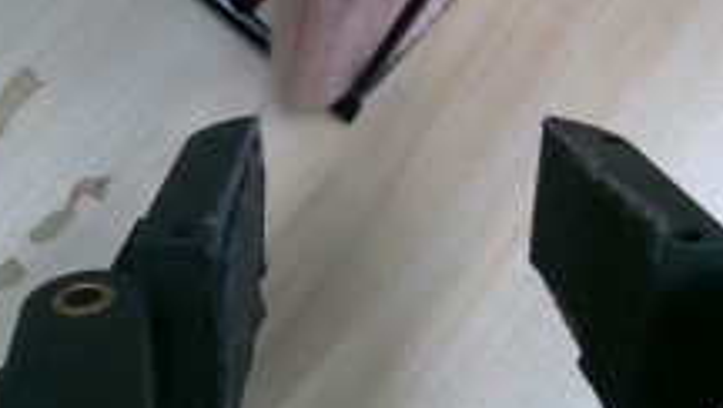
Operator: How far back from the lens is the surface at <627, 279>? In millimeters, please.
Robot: 80
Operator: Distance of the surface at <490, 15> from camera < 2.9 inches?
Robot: no
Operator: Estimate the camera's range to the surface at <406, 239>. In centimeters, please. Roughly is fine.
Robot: 15
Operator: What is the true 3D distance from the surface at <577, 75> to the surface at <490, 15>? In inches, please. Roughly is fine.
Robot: 1
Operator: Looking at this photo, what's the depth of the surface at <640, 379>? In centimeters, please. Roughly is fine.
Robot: 8
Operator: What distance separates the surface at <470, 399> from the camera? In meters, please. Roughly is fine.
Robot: 0.15
